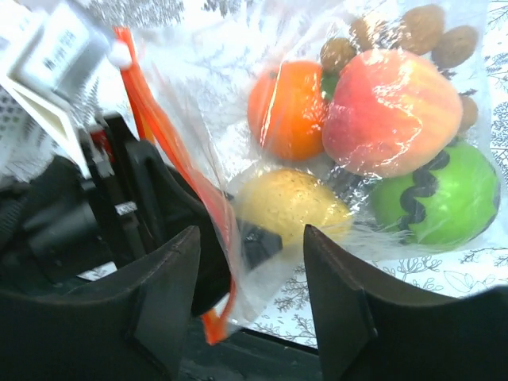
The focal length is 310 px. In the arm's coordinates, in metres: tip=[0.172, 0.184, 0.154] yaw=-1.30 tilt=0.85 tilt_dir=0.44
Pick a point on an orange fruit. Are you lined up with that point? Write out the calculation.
Orange fruit: pixel (298, 113)
Where the gripper would land if lowered straight down: (284, 208)
Error right in the image ≈ 0.016 m
Error up in the image ≈ 0.074 m
Image right, in the arm's axes = (cos(yaw), sin(yaw)) = (cos(-1.30), sin(-1.30)) = (0.267, -0.964)
Image up, in the arm's axes = (-sin(yaw), cos(yaw)) = (0.964, 0.267)
Move = error right * image right + error up * image up = 0.016 * (0.267, -0.964) + 0.074 * (0.964, 0.267) = (0.076, 0.004) m
New position = tip + move = (0.172, 0.184) + (0.076, 0.004) = (0.248, 0.188) m
Length of the move = sqrt(0.076^2 + 0.004^2) = 0.076 m
Lined up (within 0.02 m)? 0.076 >= 0.02, so no
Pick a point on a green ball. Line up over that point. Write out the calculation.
Green ball: pixel (445, 202)
Where the gripper would land if lowered straight down: (284, 208)
Error right in the image ≈ 0.111 m
Error up in the image ≈ 0.012 m
Image right, in the arm's axes = (cos(yaw), sin(yaw)) = (cos(-1.30), sin(-1.30)) = (0.267, -0.964)
Image up, in the arm's axes = (-sin(yaw), cos(yaw)) = (0.964, 0.267)
Move = error right * image right + error up * image up = 0.111 * (0.267, -0.964) + 0.012 * (0.964, 0.267) = (0.041, -0.104) m
New position = tip + move = (0.172, 0.184) + (0.041, -0.104) = (0.213, 0.080) m
Length of the move = sqrt(0.041^2 + (-0.104)^2) = 0.112 m
Lined up already (within 0.02 m)? 0.112 >= 0.02, so no
